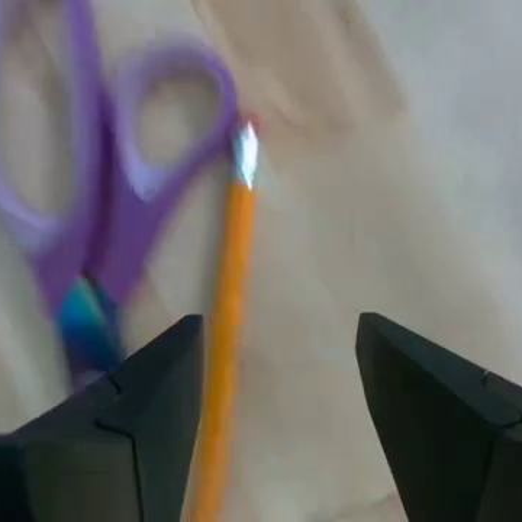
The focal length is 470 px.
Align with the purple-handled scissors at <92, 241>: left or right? left
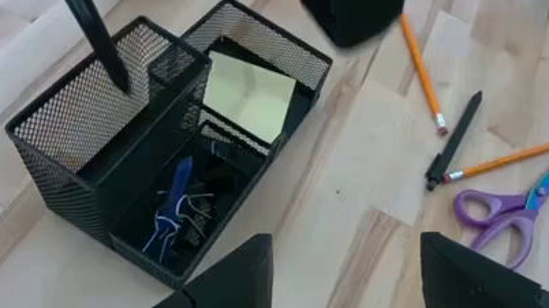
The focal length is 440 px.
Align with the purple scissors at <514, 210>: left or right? right
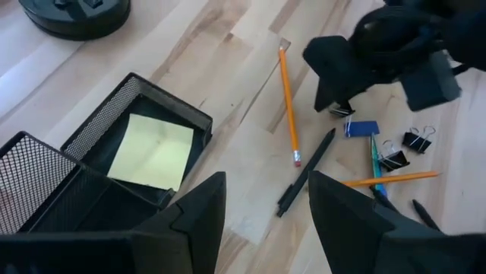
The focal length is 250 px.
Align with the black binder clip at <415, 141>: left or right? right
